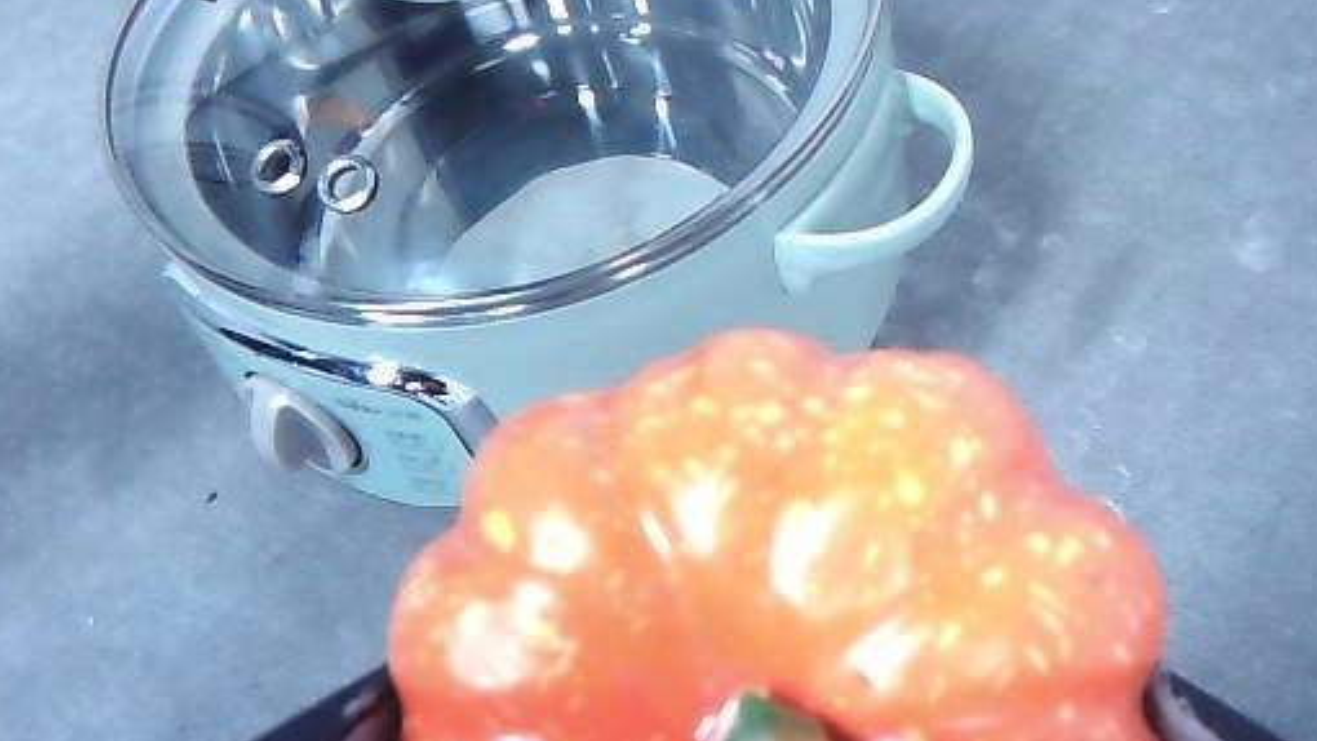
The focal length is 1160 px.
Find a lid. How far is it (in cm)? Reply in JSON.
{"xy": [349, 148], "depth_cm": 45.1}
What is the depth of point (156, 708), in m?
0.404
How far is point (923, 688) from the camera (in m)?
0.096
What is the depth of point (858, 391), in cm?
11.0
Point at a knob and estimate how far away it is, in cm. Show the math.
Pixel: (298, 432)
Edges: (248, 409), (356, 463)
Size in the image = √((356 - 248)² + (463 - 409)²) = 121 px
Actual size ≈ 3.4 cm
Distance from the camera = focal length × actual size / size in the image = 1160 × 3.4 / 121 = 32.6 cm
